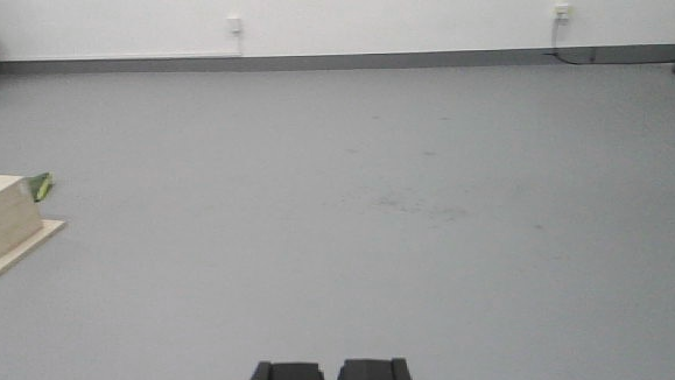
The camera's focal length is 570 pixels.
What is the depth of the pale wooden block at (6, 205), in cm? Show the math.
Physical span ≈ 26.6 cm
Edges: (6, 176), (6, 252)
Span in pixels = 252 - 176 = 76 px
Depth = focal length * physical span / span in pixels = 570 * 26.6 / 76 = 199.5 cm
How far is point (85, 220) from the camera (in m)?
2.204
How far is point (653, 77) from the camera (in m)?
2.869
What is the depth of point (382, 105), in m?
2.980
